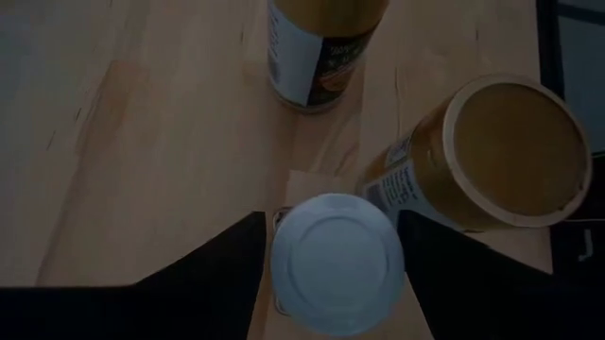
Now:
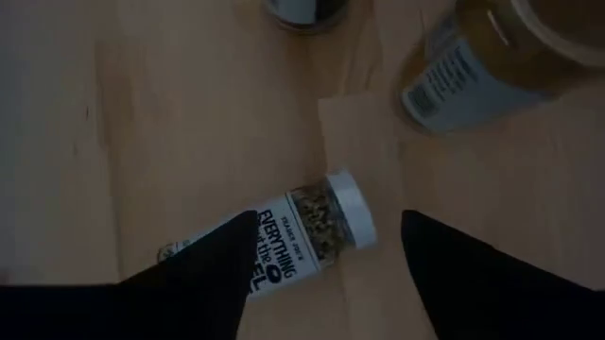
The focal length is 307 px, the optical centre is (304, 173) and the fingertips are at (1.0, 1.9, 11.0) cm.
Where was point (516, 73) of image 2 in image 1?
[442, 204]
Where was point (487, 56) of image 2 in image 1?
[424, 183]
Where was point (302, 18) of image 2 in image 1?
[296, 98]
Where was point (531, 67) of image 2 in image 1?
[452, 204]
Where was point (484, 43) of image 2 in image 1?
[423, 173]
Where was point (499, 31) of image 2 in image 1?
[433, 168]
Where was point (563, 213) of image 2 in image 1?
out of view
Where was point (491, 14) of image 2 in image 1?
[429, 153]
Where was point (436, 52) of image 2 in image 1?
[392, 165]
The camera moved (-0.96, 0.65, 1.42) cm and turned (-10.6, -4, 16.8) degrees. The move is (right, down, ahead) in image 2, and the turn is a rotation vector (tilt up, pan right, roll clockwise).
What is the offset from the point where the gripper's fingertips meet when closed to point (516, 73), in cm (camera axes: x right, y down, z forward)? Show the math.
Same point in image 1: (442, 204)
Lens distortion: small
With the camera's turn undone = (442, 204) rotated by (10.6, 4, -16.8) degrees = (465, 101)
Parallax in x = 465 - 516 = -51 px
Pixels from centre = 465 - 304 = 161 px
Depth = (focal length * move right - pixels from centre * move ahead) / parallax = (307 * (-0.96) - 161 * 1.42) / (-51) = (-294.72 - 228.62) / (-51) = -523.34 / (-51) = 10.3 cm
Right of the camera = (x - centre x) * depth / focal length = (516 - 304) * 10.3 / 307 = 7.1 cm
Down from the camera = (y - centre y) * depth / focal length = (73 - 173) * 10.3 / 307 = -3.4 cm
From the fingertips = (right, down, depth) - fingertips = (7.1, -3.4, 10.3) - (1.0, 1.9, 11.0) = (6.1, -5.3, -0.7) cm
If I closed now, would that point be between the fingertips? no
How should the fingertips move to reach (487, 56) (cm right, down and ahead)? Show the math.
Same point in image 1: (424, 183)
Lens distortion: small
With the camera's turn undone = (424, 183) rotated by (10.6, 4, -16.8) degrees = (441, 86)
Parallax in x = 441 - 487 = -46 px
Pixels from centre = 441 - 304 = 137 px
Depth = (focal length * move right - pixels from centre * move ahead) / parallax = (307 * (-0.96) - 137 * 1.42) / (-46) = (-294.72 - 194.54) / (-46) = -489.26 / (-46) = 10.6 cm
Right of the camera = (x - centre x) * depth / focal length = (487 - 304) * 10.6 / 307 = 6.3 cm
Down from the camera = (y - centre y) * depth / focal length = (56 - 173) * 10.6 / 307 = -4.0 cm
From the fingertips = (right, down, depth) - fingertips = (6.3, -4.0, 10.6) - (1.0, 1.9, 11.0) = (5.3, -5.9, -0.4) cm
If I closed now, would that point be between the fingertips? no
